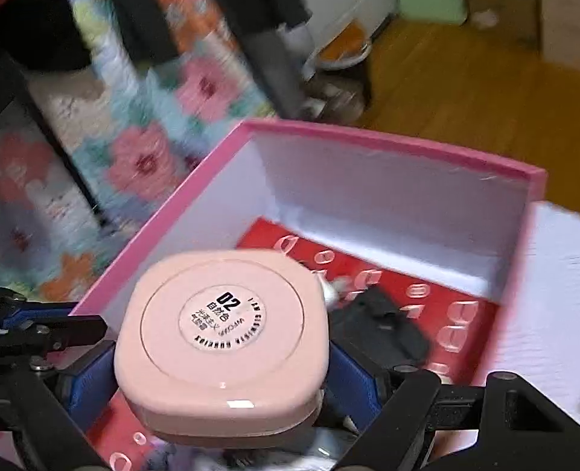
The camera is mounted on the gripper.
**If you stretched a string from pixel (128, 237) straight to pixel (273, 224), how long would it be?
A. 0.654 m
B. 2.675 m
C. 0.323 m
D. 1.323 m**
A

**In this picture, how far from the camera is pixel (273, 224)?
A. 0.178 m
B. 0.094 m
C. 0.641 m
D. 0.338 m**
D

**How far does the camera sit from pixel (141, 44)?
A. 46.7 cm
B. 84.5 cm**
B

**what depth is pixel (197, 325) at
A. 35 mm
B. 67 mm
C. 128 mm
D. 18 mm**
C

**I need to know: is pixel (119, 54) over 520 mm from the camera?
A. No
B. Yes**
B

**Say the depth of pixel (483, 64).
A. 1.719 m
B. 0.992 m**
A

